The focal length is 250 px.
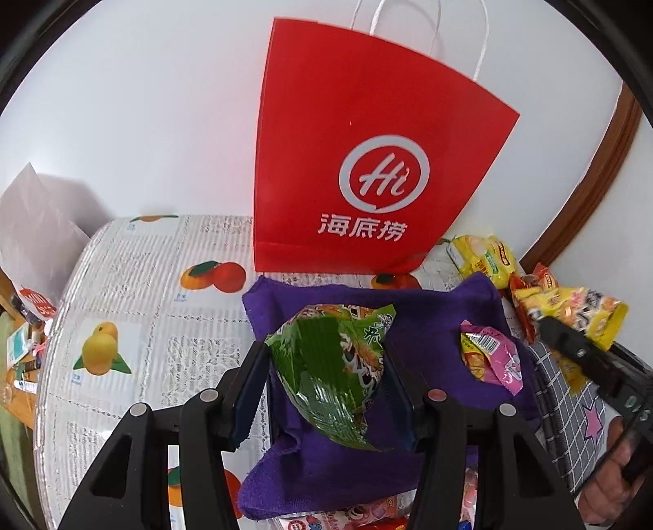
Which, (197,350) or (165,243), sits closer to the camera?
(197,350)

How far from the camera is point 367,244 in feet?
0.908

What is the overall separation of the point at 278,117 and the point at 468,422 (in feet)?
0.666

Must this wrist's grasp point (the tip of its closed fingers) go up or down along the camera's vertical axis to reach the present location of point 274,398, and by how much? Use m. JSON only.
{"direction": "down", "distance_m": 0.060}

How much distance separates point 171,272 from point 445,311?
0.357 m

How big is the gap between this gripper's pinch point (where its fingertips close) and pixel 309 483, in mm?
131

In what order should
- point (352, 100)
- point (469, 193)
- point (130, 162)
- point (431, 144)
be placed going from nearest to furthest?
point (352, 100) < point (431, 144) < point (469, 193) < point (130, 162)

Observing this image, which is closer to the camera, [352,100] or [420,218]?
[352,100]

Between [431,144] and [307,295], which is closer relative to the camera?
[431,144]

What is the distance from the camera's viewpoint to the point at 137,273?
0.257 m

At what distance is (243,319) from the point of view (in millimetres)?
258

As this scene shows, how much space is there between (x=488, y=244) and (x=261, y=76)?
42.8 cm

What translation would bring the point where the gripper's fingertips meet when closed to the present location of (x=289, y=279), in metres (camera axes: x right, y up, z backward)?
(-0.039, 0.040, -0.174)

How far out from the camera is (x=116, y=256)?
26.3cm

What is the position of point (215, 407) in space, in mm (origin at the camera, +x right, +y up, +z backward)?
(-35, -41, -70)

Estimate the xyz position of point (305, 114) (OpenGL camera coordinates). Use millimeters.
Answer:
(-12, 121, -150)

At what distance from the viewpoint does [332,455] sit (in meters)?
0.186

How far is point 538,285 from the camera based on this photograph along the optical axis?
0.328 metres

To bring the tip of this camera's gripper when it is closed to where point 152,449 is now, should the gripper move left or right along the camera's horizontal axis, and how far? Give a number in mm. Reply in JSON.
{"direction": "left", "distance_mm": 52}

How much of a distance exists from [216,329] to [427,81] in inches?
11.61

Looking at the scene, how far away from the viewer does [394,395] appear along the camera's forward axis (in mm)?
86

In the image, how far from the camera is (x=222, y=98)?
0.697ft

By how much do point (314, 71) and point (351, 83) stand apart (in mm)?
27

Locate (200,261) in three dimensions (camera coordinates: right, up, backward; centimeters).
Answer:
(-15.5, 2.7, -29.2)

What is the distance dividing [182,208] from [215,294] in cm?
16.7

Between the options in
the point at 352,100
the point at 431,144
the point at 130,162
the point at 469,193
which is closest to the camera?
the point at 352,100

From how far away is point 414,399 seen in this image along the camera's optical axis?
0.243 feet
